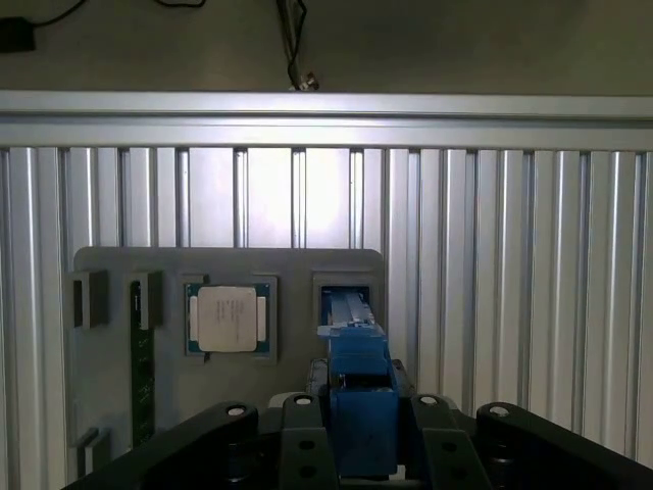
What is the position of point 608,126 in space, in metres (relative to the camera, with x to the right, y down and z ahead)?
(0.197, -0.086, 0.276)

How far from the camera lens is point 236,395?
270 mm

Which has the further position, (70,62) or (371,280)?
(70,62)

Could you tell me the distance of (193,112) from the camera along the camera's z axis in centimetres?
26.6

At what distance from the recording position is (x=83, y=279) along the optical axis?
0.24 m

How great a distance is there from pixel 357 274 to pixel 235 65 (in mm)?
985

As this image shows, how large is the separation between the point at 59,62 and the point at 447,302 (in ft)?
4.02

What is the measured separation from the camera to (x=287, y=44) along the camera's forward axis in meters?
1.06

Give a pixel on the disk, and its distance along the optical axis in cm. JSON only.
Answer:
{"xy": [359, 393], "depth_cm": 11.4}

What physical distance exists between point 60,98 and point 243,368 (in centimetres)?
21.6

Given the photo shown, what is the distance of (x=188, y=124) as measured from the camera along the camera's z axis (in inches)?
10.57

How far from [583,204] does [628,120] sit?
0.07 metres

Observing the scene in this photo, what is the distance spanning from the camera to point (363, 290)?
24.2cm

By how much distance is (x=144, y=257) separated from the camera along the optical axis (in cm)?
26.4

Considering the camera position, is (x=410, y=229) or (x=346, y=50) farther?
(x=346, y=50)

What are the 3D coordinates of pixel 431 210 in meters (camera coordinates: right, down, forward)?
(0.072, -0.027, 0.276)

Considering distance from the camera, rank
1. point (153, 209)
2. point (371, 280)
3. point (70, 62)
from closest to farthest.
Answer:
point (371, 280), point (153, 209), point (70, 62)

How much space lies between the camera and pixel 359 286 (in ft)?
0.79
